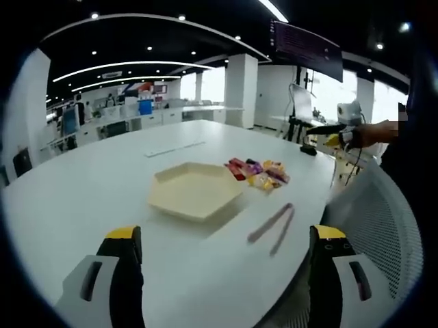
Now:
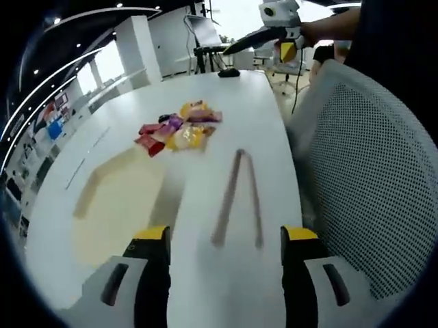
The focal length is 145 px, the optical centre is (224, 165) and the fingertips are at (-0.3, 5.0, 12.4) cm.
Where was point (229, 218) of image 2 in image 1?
[263, 234]
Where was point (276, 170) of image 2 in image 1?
[305, 223]
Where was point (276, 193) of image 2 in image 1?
[298, 235]
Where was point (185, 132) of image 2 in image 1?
[262, 178]
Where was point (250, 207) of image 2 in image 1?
[279, 234]
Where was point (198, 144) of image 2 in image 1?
[266, 189]
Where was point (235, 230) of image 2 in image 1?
[263, 240]
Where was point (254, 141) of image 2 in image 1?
[301, 203]
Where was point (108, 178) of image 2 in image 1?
[194, 174]
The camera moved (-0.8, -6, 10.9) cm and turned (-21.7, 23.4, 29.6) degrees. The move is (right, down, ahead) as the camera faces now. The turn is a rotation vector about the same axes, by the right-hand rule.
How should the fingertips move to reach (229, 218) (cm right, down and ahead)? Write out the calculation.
In image 1: (263, 234)
Lens distortion: large, but it mostly cancels out here
Corrected for the turn = (263, 234) rotated by (21.7, -23.4, -29.6) degrees = (216, 164)
Shift in y = 164 - 218 = -54 px
Pixels from centre = 164 - 165 = -1 px
Depth = (focal length * move down - pixels from centre * move ahead) / shift = (145 * (-6) - (-1) * 10.9) / (-54) = (-870 - (-10.9)) / (-54) = -859.1 / (-54) = 15.9 cm
Right of the camera ≈ 0.6 cm
Down from the camera ≈ 6.1 cm
Offset = (right, down, depth) - fingertips = (0.6, 6.1, 15.9) - (-0.3, 5.0, 12.4) = (0.9, 1.1, 3.5) cm
Between the fingers? no
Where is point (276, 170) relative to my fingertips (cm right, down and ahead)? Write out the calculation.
In image 1: (305, 223)
Lens distortion: too large to triangulate
Depth ≈ 20.1 cm
Right of the camera ≈ 7.6 cm
Down from the camera ≈ 0.7 cm
Offset = (right, down, depth) - fingertips = (7.6, 0.7, 20.1) - (-0.3, 5.0, 12.4) = (7.9, -4.3, 7.7) cm
Between the fingers? no
